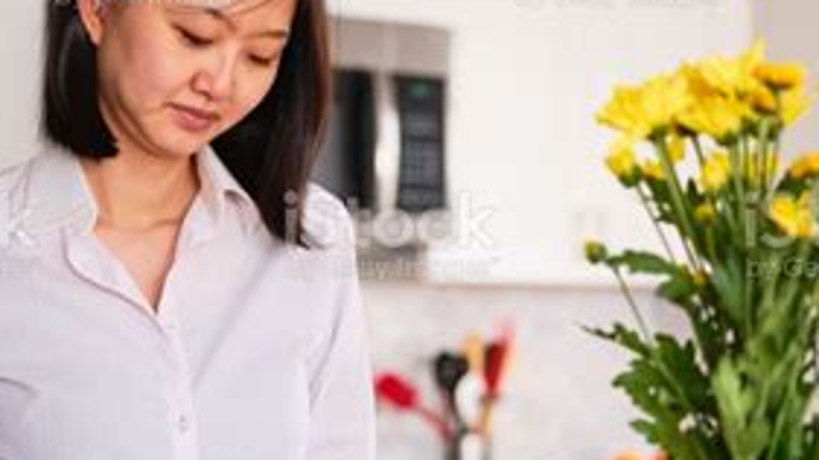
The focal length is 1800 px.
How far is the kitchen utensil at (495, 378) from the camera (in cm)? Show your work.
Edges: (510, 324), (479, 431)
True span ≈ 27.0 cm
Apparent span = √((510 - 479)² + (431 - 324)²) = 111 px
Depth = focal length × true span / apparent span = 1800 × 27.0 / 111 = 437.8 cm
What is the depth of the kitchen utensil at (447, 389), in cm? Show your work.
Edges: (461, 353), (452, 426)
True span ≈ 17.5 cm
Apparent span = √((461 - 452)² + (426 - 353)²) = 74 px
Depth = focal length × true span / apparent span = 1800 × 17.5 / 74 = 425.7 cm
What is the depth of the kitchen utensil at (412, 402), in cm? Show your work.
Edges: (373, 381), (452, 425)
True span ≈ 21.2 cm
Apparent span = √((452 - 373)² + (425 - 381)²) = 90 px
Depth = focal length × true span / apparent span = 1800 × 21.2 / 90 = 424.0 cm
